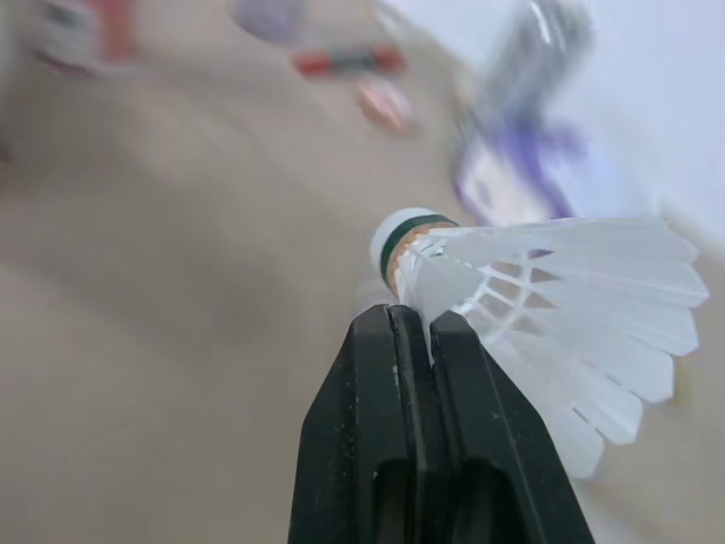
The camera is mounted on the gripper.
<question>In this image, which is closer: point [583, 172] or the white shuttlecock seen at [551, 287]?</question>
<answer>the white shuttlecock seen at [551, 287]</answer>
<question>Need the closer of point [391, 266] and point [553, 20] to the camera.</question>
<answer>point [391, 266]</answer>
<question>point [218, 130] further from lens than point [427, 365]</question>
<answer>yes</answer>
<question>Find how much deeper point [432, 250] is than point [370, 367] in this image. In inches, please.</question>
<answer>1.6 inches</answer>
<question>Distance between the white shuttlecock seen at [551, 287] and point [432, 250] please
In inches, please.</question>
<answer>1.4 inches</answer>
